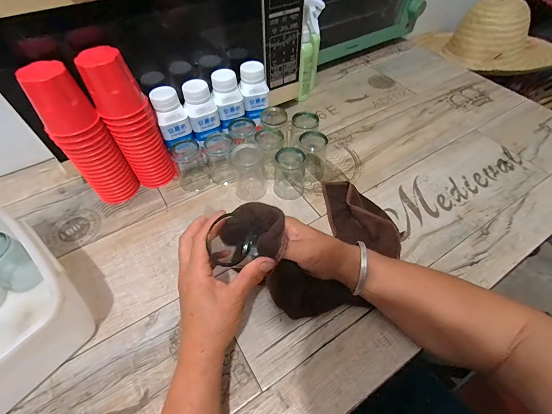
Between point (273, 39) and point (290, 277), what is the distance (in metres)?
0.393

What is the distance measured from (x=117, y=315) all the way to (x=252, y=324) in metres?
0.173

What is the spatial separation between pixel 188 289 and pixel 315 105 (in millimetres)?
487

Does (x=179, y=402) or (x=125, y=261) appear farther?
(x=125, y=261)

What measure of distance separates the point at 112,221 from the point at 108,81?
211 mm

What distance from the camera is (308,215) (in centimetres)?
45.1

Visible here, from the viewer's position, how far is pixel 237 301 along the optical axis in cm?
26.9

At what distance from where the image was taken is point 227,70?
17.59 inches

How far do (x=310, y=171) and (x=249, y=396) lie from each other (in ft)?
1.159

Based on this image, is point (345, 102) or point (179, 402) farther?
point (345, 102)

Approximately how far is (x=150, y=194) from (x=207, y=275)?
0.844 ft

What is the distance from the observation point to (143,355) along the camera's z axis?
330 mm

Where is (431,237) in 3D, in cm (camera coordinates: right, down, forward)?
(23.6, 4.7, 42.5)

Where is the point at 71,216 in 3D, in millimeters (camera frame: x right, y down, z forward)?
(-330, 15, 450)

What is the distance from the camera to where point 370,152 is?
1.749ft

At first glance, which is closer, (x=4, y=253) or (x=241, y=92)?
(x=4, y=253)

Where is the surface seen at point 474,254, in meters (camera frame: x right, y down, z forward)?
(0.290, 0.069, 0.408)

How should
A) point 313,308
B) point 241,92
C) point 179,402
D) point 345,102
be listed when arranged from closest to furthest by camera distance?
point 179,402 < point 313,308 < point 241,92 < point 345,102

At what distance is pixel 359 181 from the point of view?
0.490m

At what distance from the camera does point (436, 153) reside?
538mm

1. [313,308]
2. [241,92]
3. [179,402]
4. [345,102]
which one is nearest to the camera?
[179,402]

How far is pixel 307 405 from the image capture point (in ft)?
0.988

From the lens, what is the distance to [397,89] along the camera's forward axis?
0.658m
